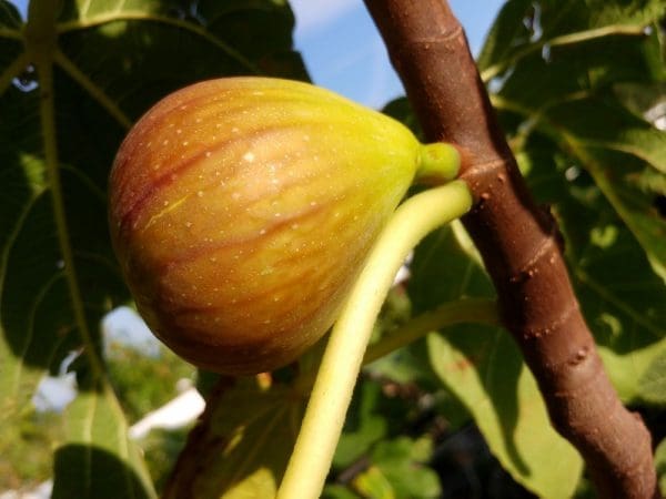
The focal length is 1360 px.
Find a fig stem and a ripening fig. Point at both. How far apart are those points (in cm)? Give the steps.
Fig stem: pixel (437, 163), depth ≈ 23.6 cm
Ripening fig: pixel (253, 214), depth ≈ 21.0 cm
Offset in the image plane ≈ 3.2 cm
Depth offset = 23.6 - 21.0 = 2.6 cm
Total distance = √(offset in the image plane² + depth offset²) = √(3.2² + 2.6²) = 4.1 cm
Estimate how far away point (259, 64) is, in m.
0.288
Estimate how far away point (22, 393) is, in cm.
30.5
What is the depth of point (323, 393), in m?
0.208
